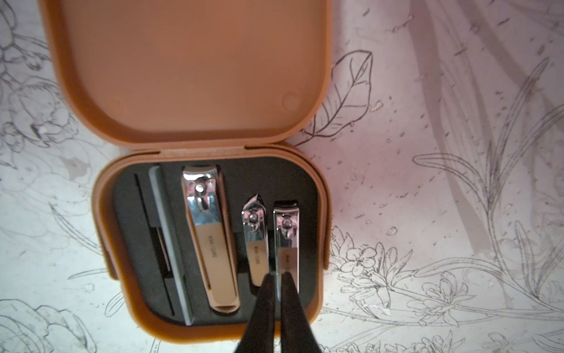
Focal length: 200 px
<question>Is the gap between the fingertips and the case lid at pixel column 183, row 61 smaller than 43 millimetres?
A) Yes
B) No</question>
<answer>B) No</answer>
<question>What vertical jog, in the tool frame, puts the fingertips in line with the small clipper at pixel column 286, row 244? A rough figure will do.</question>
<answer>Up by 13 millimetres</answer>
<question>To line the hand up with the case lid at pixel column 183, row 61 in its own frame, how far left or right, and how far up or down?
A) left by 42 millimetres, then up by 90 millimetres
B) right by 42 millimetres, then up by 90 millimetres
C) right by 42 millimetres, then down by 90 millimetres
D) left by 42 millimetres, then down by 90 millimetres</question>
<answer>A) left by 42 millimetres, then up by 90 millimetres</answer>
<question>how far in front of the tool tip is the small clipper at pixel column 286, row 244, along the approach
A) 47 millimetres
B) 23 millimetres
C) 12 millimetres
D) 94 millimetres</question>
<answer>C) 12 millimetres</answer>
